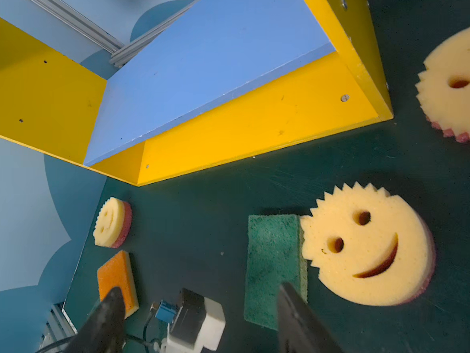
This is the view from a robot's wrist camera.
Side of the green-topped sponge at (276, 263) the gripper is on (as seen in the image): left
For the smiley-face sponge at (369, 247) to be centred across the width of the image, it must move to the left.
